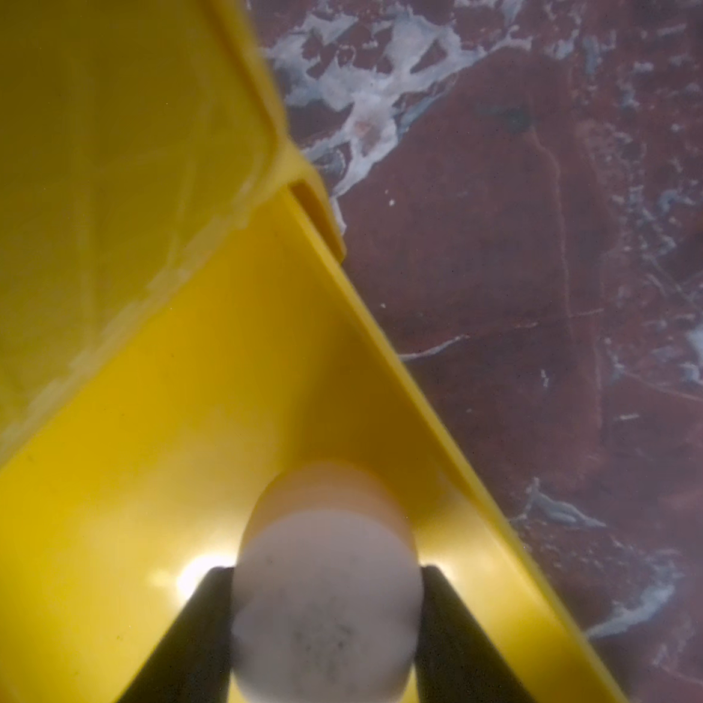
Prompt: Depth reading at the pink earphone case @ (325, 600) in centimetres?
Response: 8.1 centimeters.

